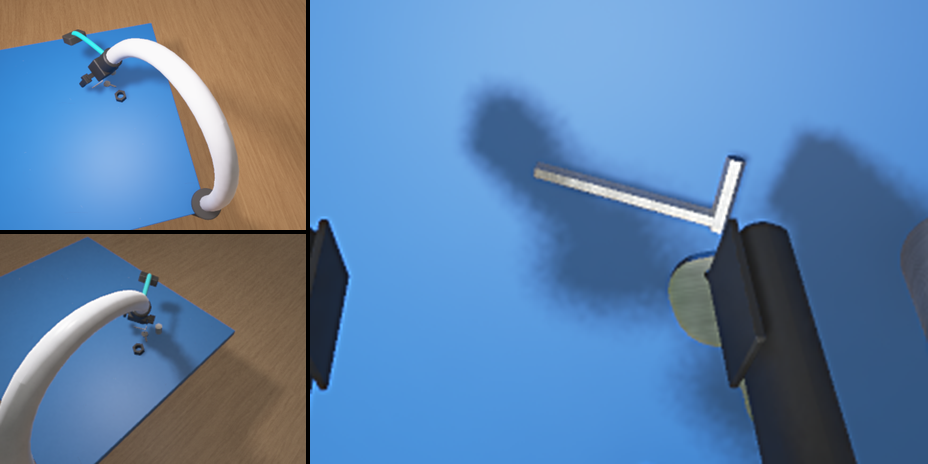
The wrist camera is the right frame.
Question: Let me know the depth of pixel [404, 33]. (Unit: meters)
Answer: 0.172 meters.

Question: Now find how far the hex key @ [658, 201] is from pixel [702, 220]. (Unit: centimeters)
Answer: 1.2 centimeters.

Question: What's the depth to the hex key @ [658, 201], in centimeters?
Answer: 17.5 centimeters.

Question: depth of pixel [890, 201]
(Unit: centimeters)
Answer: 16.8 centimeters.

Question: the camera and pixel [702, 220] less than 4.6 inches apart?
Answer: No.

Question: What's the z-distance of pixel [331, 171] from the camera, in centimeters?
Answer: 19.5 centimeters.

